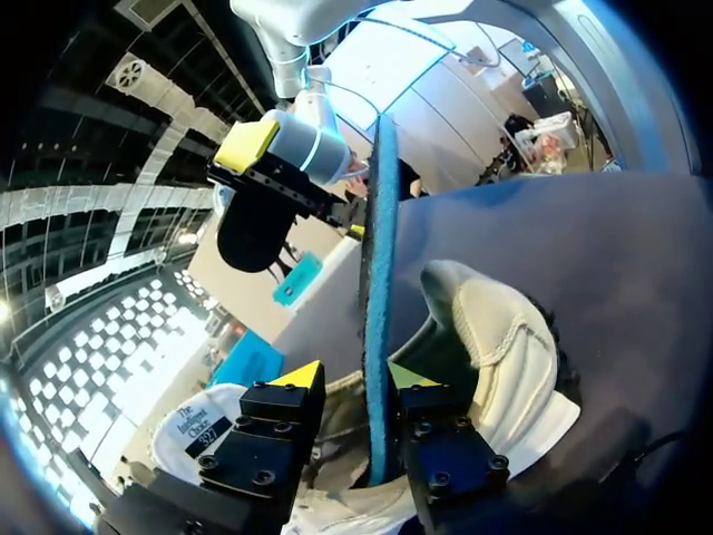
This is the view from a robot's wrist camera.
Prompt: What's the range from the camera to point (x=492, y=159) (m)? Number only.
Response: 2.02

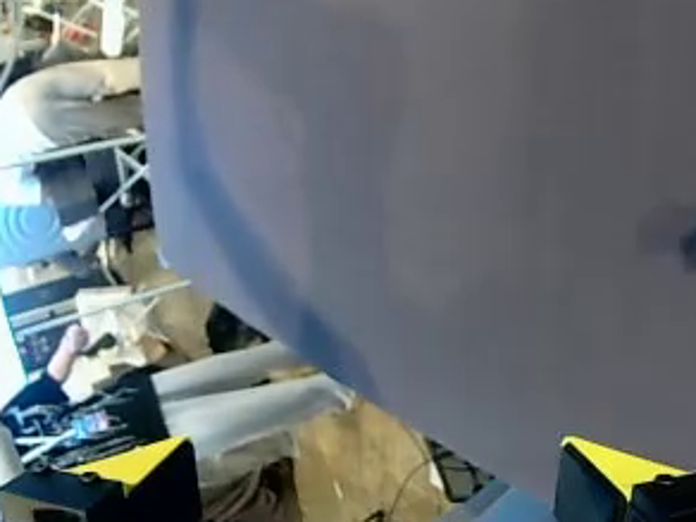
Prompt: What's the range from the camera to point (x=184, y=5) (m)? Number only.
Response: 0.68

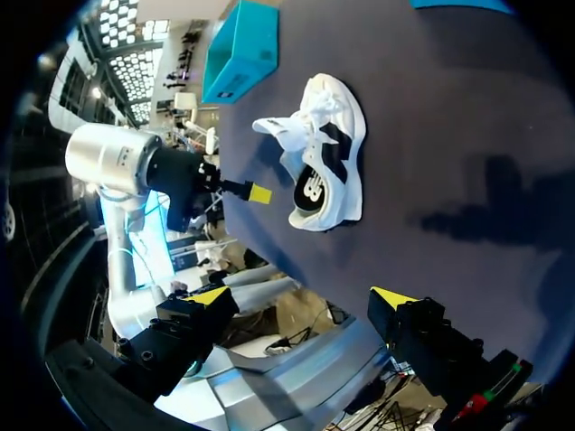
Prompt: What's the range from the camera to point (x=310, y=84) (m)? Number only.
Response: 0.27

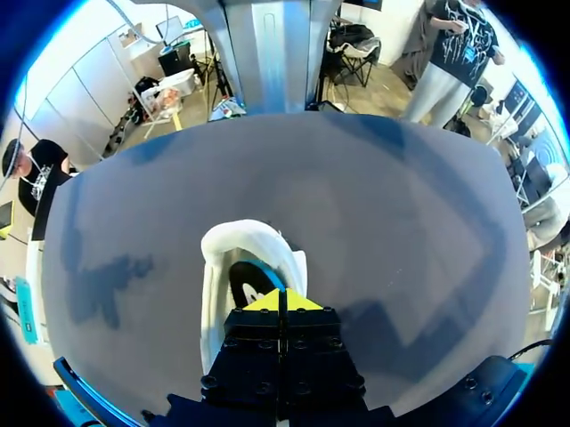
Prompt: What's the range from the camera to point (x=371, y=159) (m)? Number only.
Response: 0.26

